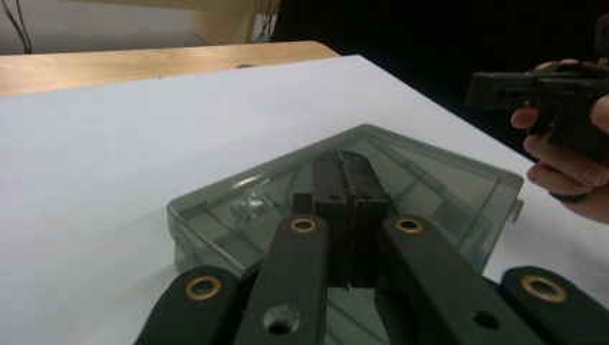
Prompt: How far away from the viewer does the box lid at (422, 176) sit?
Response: 0.271 meters

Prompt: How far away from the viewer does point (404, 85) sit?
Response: 0.542 meters

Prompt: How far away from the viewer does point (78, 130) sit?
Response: 0.237 meters

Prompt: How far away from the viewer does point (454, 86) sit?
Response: 1.010 meters

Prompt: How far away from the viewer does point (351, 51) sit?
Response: 1.247 meters

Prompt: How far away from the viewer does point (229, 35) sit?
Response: 1.873 meters

